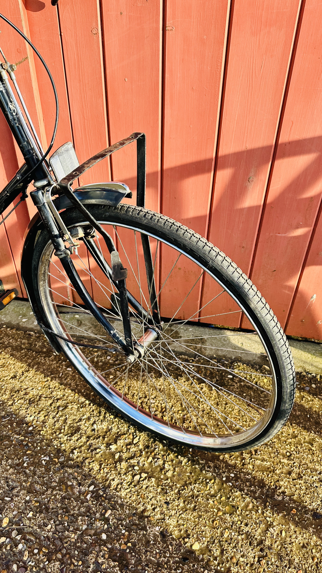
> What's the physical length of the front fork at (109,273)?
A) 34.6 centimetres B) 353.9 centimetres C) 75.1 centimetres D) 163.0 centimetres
A)
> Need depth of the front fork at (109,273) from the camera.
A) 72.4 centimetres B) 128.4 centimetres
A)
